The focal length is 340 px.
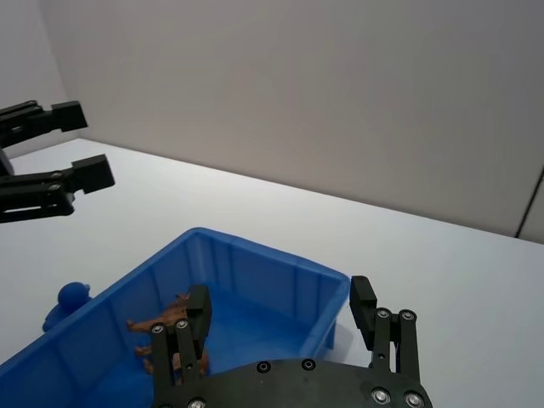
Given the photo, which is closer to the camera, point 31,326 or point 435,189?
point 31,326

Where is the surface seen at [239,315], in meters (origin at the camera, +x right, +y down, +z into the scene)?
(-0.032, 0.112, 0.338)

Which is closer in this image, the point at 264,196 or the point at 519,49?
the point at 519,49

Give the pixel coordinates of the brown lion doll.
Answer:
[150, 324]

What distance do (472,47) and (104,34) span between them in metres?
0.638

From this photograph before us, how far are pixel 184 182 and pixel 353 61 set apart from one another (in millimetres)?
349

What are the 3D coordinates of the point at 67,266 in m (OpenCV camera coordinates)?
(-0.250, 0.077, 0.410)

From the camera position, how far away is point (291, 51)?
0.493 meters

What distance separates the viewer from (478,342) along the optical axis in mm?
306

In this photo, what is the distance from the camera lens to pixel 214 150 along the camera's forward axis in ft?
2.146

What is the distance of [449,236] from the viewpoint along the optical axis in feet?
1.486

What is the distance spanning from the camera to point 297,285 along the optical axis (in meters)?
0.313

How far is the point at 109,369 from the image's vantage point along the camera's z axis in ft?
0.928

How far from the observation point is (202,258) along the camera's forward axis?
363 millimetres

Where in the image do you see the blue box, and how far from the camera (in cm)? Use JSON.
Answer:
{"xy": [263, 254], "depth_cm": 32.1}

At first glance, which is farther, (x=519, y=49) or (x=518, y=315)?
(x=519, y=49)

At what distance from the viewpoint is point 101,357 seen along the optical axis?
27.5cm

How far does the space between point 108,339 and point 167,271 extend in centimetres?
7.6

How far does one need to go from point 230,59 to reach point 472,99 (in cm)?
35.9
